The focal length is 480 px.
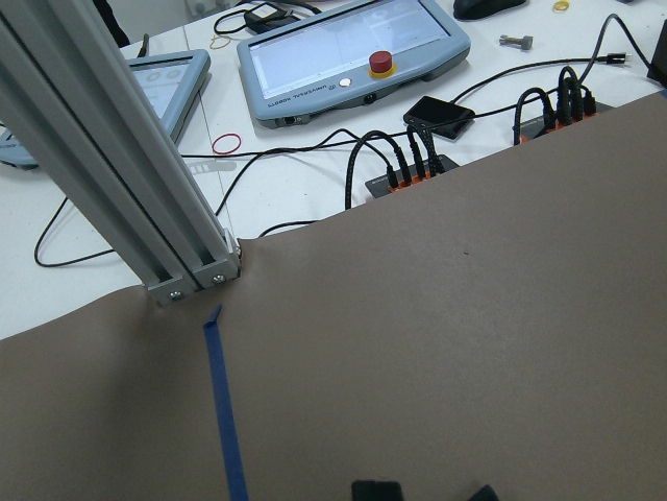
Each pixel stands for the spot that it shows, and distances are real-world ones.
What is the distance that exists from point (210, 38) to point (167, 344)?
0.69 metres

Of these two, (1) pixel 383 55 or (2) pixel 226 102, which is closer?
(1) pixel 383 55

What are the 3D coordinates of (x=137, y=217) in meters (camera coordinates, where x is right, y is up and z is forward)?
(-0.120, 0.019, 0.291)

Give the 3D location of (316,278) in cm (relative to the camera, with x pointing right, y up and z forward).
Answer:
(-1.3, -2.1, 34.9)

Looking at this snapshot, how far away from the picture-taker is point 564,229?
0.33 meters

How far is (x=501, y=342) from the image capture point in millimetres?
293

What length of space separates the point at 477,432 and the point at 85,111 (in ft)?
0.88

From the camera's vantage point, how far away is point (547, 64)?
2.032ft

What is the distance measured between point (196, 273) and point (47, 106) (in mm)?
143

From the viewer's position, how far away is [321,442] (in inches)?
10.92

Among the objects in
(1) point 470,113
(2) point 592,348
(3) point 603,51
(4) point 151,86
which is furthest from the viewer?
(4) point 151,86

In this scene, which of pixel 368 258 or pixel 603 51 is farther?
pixel 603 51

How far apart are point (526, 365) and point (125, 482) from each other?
0.807ft

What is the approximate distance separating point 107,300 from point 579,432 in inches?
12.99

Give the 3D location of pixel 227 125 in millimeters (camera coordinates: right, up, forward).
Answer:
(-150, 172, 674)

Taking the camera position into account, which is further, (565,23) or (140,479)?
(565,23)

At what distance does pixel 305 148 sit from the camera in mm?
609

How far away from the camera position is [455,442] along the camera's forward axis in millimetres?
263

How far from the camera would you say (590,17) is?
664 millimetres

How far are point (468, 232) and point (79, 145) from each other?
253 mm

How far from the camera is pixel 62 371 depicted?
0.34 meters

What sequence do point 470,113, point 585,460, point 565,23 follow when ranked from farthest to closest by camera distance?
point 565,23
point 470,113
point 585,460

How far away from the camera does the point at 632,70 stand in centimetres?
57.3
